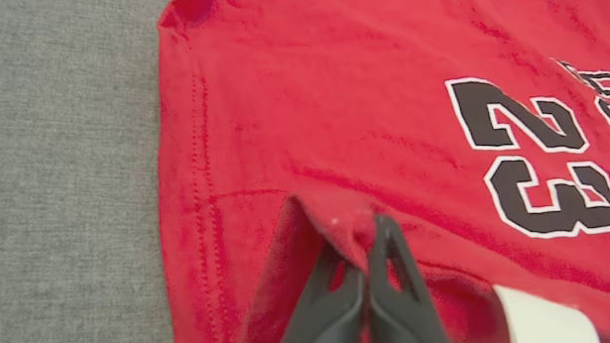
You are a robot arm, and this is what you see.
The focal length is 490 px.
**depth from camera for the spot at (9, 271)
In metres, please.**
0.146

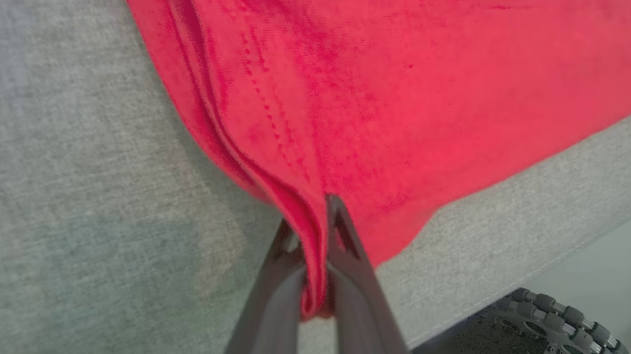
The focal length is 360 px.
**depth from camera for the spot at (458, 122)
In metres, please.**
0.142

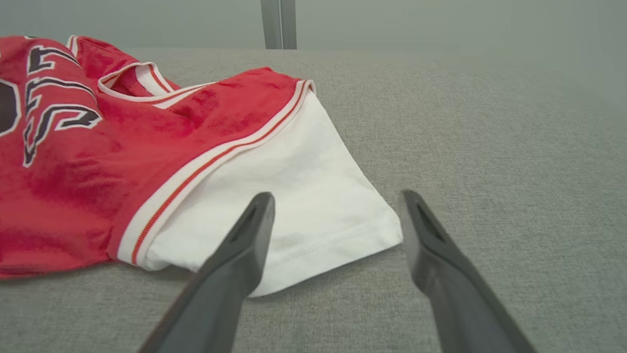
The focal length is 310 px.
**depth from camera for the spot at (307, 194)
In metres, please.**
0.198

